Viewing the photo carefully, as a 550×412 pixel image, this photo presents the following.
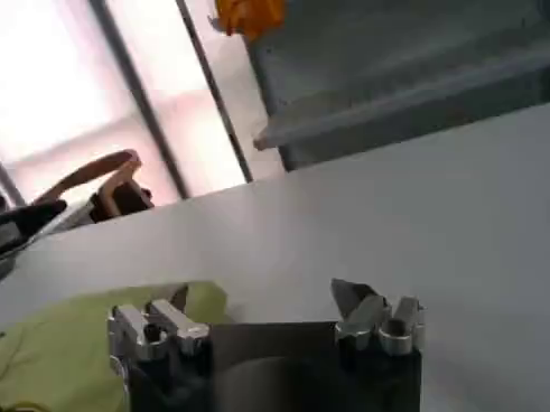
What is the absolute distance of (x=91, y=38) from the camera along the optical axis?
1769 mm

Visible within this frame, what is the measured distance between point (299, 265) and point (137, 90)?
1.743m

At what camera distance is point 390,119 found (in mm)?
1378

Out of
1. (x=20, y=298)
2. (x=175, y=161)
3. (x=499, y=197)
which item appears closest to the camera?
(x=499, y=197)

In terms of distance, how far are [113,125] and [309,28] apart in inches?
47.34

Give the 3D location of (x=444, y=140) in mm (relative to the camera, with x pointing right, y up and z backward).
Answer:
(221, 85, -499)

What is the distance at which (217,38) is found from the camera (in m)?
1.602

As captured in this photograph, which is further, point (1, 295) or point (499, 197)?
point (1, 295)

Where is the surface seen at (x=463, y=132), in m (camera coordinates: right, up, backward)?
(0.247, 0.096, -0.503)

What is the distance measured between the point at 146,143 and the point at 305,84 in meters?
0.990

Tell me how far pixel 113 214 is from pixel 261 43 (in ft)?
3.032

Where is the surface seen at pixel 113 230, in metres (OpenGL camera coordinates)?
(-0.296, -0.044, -0.661)

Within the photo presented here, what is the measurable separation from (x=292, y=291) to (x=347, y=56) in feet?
3.981

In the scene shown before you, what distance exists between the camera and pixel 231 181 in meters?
1.945

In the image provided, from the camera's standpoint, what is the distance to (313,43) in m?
1.345

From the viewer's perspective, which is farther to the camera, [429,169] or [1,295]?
[1,295]

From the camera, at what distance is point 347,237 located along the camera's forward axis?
37.0cm

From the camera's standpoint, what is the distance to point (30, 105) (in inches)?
79.48

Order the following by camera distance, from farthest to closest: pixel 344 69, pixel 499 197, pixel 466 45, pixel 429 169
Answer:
pixel 344 69 > pixel 466 45 > pixel 429 169 > pixel 499 197

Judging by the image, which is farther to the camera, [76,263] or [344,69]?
[344,69]

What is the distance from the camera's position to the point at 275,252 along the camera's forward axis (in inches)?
15.50

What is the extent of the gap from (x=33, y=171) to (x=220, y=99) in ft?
6.000

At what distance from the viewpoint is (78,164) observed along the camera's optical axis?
213.6 centimetres
